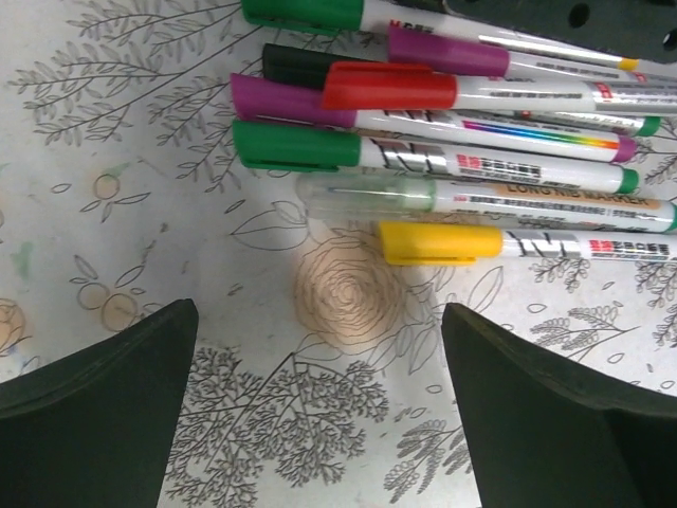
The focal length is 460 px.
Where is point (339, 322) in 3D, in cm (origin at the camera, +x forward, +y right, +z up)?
(15.7, 0.0, -2.4)

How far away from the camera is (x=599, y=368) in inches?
6.66

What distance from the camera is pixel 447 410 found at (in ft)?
0.53

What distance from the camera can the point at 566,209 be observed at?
0.518 ft

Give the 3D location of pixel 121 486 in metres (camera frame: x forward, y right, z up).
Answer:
(0.095, -0.047, -0.050)

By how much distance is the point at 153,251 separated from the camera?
150 millimetres

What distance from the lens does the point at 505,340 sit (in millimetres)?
111

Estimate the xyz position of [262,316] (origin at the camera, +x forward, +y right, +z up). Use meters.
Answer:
(0.154, -0.026, -0.021)

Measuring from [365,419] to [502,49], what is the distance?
13.8 centimetres

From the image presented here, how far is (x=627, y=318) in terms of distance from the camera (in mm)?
171

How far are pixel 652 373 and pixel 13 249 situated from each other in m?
0.23

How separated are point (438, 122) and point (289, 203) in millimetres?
57

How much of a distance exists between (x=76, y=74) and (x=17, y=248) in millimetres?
60

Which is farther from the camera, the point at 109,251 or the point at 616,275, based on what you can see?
the point at 616,275

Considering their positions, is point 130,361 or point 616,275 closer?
point 130,361

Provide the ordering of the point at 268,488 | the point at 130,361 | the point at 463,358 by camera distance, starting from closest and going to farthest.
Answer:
the point at 130,361, the point at 463,358, the point at 268,488

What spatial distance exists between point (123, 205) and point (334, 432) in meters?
0.10

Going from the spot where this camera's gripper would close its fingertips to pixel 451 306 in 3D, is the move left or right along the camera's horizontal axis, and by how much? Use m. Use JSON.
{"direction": "right", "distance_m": 0.042}

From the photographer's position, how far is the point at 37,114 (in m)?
0.15

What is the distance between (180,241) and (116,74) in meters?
0.06

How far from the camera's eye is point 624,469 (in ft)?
0.20

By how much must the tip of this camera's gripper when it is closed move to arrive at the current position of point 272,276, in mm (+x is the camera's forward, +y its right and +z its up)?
(6, -17, 13)

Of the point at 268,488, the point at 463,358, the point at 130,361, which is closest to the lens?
the point at 130,361

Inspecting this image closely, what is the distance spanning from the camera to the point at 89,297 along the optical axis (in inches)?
5.80

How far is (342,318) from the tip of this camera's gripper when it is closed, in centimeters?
1.1

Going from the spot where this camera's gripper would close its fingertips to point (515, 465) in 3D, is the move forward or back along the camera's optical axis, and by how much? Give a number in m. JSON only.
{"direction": "back", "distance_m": 0.053}

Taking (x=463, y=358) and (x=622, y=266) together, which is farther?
(x=622, y=266)
